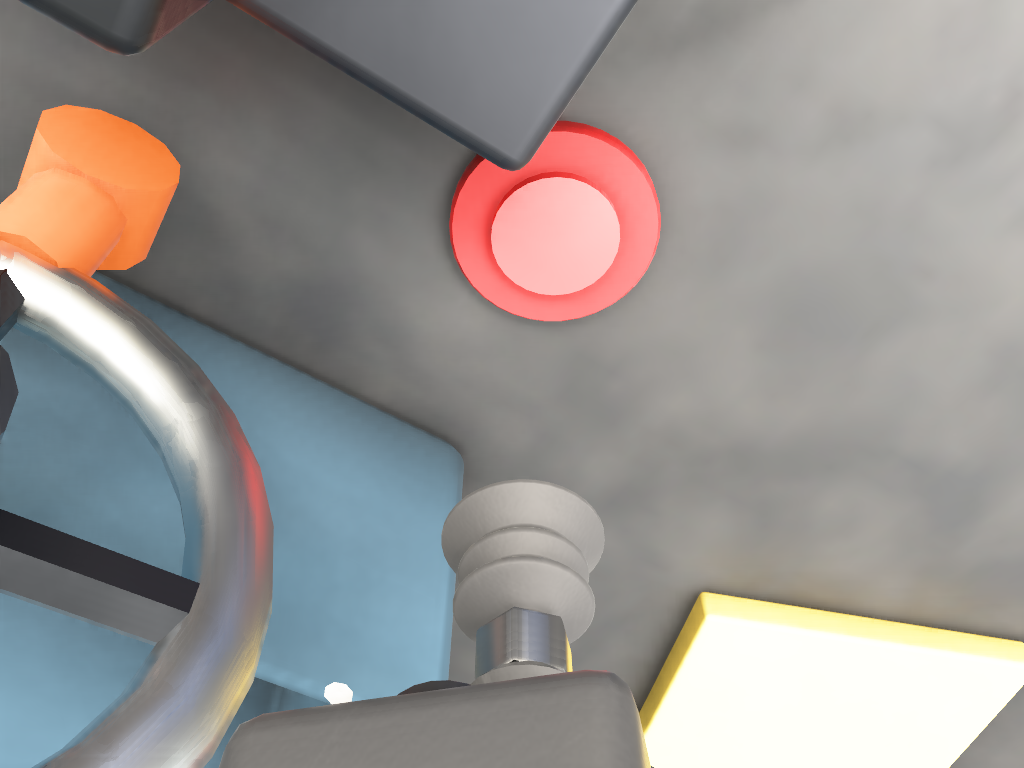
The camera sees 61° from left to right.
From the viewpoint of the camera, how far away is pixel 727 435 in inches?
11.65

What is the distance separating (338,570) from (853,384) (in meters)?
0.17

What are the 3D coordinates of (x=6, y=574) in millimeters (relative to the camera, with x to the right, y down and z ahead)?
(-74, 28, 127)

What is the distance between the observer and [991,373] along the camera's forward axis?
0.28 metres

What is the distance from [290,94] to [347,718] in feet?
0.66

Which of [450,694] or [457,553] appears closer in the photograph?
[450,694]

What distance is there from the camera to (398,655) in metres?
0.22

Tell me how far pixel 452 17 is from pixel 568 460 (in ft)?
0.55

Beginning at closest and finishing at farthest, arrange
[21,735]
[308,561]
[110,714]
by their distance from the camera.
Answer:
[110,714], [308,561], [21,735]

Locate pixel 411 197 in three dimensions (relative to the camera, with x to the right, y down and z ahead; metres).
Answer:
(-0.029, -0.053, 0.247)

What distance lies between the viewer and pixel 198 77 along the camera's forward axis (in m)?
0.23

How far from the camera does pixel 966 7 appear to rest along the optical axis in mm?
217

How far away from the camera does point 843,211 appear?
9.80 inches

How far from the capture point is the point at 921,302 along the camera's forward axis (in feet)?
0.87

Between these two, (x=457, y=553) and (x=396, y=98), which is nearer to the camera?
(x=457, y=553)

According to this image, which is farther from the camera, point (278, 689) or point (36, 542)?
point (278, 689)

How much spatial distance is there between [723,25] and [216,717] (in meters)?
0.19

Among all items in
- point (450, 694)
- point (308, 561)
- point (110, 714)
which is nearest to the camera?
point (450, 694)

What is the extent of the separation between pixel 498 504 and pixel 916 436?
22.0 centimetres

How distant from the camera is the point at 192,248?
0.840 ft

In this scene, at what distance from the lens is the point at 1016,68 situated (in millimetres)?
226

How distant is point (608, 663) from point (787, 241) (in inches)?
7.82

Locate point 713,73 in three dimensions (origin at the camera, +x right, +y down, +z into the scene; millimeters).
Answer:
(53, -81, 227)
